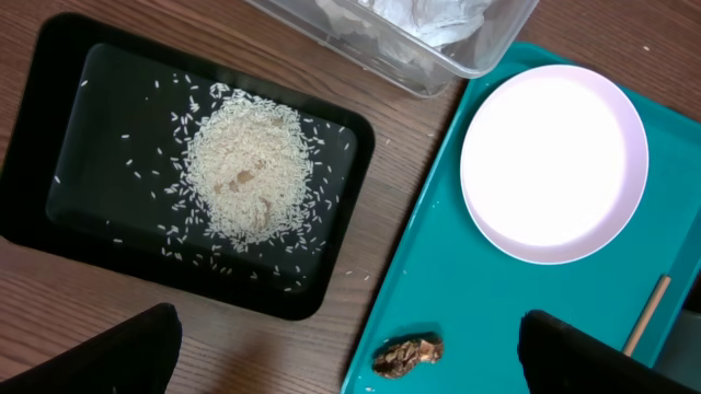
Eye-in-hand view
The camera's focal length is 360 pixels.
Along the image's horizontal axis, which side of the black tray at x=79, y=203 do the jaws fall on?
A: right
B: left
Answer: A: right
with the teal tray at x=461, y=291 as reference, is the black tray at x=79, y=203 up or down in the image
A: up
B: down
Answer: A: up
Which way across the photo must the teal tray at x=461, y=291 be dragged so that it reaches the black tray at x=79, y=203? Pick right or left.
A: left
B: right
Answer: A: left
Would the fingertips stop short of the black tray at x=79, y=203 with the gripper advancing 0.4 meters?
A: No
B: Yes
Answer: A: No
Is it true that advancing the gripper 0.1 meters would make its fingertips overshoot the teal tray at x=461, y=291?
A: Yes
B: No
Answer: B: No
